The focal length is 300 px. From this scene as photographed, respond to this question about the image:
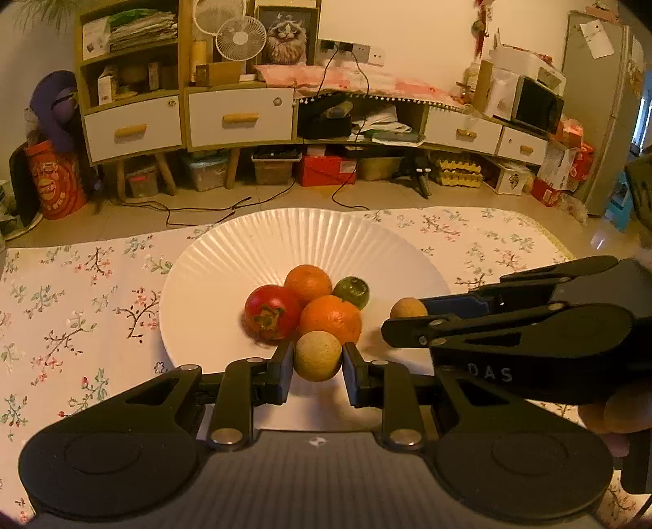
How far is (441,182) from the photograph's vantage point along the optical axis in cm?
129.4

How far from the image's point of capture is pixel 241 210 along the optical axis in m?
0.998

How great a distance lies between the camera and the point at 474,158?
4.373 feet

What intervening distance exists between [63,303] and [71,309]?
17 millimetres

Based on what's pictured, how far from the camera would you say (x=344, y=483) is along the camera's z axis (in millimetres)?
47

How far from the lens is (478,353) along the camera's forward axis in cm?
9.6

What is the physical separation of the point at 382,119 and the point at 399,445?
1246 millimetres

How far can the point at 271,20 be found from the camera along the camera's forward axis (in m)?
0.869

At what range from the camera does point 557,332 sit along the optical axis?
81mm

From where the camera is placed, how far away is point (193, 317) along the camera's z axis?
0.191 metres

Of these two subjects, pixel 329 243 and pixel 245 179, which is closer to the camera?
pixel 329 243

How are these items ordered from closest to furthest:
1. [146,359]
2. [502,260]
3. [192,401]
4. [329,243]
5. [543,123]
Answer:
1. [192,401]
2. [146,359]
3. [329,243]
4. [502,260]
5. [543,123]

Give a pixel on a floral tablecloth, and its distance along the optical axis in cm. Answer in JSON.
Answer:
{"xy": [73, 309], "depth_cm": 21.5}

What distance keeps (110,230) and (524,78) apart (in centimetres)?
187.3

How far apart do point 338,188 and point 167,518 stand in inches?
47.78

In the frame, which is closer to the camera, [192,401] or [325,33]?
[192,401]

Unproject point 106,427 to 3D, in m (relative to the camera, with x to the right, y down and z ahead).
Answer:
(-0.050, 0.036, 0.053)

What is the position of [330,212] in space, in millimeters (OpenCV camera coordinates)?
(13, -63, 288)
